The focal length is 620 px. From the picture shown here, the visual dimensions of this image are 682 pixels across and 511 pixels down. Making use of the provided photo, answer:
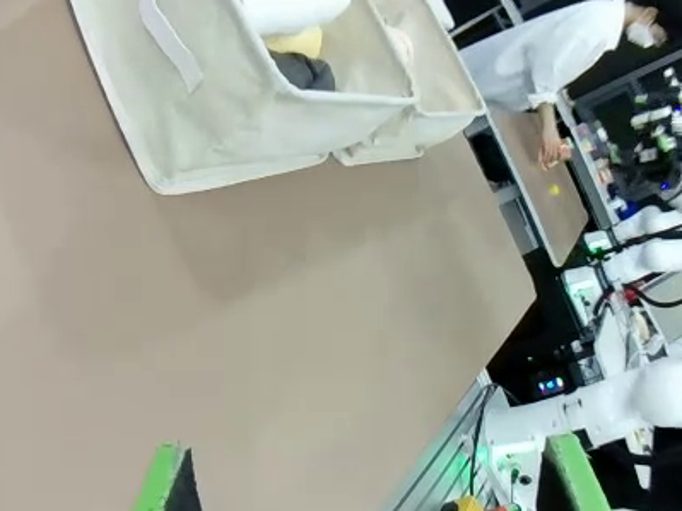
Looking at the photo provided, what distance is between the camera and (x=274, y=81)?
0.39 m

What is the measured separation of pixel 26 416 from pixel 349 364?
0.33m

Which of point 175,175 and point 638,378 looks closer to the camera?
point 175,175

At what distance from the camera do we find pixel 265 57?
385mm

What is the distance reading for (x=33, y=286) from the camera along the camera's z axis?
33.6 centimetres

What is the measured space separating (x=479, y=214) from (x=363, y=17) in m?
0.54

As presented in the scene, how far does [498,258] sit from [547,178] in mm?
1467

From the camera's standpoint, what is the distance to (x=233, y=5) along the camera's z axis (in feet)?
1.25

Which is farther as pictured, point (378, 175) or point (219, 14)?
point (378, 175)

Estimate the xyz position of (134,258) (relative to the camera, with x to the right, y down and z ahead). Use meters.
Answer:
(-0.142, 0.001, 0.410)

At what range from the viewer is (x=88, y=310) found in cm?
36.3

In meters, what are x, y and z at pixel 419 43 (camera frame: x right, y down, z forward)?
(0.118, -0.325, 0.907)

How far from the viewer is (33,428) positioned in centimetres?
29.9

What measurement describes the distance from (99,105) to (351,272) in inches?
12.13

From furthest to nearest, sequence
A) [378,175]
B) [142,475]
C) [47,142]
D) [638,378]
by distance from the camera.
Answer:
[638,378], [378,175], [47,142], [142,475]

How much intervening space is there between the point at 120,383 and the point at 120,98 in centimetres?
21.7

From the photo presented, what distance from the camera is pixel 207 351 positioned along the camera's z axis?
0.43 m

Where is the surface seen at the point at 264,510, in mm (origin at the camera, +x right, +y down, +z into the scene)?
(-55, 179, 411)

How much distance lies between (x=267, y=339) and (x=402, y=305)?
0.25 metres

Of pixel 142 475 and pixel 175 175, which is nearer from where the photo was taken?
pixel 142 475

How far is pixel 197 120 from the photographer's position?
42.5cm

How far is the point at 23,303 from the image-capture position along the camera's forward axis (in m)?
0.33

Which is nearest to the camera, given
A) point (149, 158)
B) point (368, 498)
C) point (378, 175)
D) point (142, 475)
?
point (142, 475)
